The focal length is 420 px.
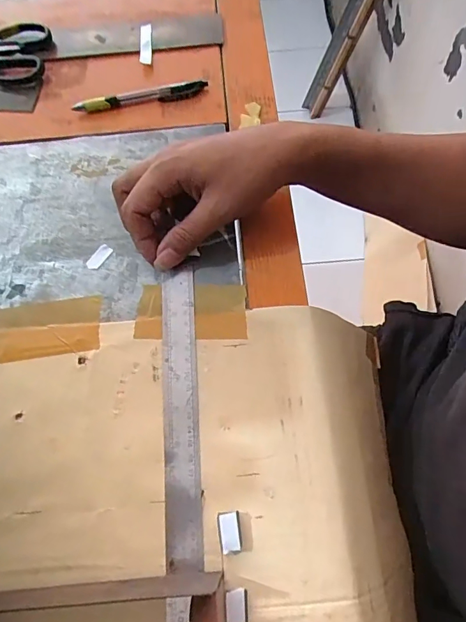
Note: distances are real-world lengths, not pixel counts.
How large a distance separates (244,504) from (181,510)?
44 mm

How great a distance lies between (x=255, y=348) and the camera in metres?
0.329

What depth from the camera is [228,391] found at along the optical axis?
1.046 feet

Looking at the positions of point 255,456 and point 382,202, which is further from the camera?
point 382,202

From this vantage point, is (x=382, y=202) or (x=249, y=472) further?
(x=382, y=202)

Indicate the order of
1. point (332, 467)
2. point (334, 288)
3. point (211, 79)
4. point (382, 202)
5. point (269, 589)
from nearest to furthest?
point (269, 589) → point (332, 467) → point (382, 202) → point (211, 79) → point (334, 288)

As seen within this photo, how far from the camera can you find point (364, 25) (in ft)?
4.061

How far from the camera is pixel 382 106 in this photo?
4.331 feet

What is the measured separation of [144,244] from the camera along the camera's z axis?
0.341m

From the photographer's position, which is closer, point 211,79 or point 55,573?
point 55,573

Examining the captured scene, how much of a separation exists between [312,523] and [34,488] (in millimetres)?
195

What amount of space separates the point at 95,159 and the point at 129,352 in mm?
198

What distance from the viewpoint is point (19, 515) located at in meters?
0.293

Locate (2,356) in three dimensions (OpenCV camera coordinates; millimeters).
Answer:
(-182, 36, 335)

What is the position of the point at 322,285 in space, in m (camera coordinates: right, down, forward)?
(0.266, -0.077, 1.258)

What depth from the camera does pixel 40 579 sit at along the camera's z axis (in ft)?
0.907

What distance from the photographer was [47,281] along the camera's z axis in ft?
1.184

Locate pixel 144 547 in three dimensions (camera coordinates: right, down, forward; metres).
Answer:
(-0.059, 0.157, 0.282)

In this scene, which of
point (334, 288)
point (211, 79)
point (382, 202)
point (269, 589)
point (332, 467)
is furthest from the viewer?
point (334, 288)

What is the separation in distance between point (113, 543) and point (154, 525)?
0.029 metres

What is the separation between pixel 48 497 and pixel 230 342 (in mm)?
169

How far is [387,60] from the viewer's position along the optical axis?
125.2 cm
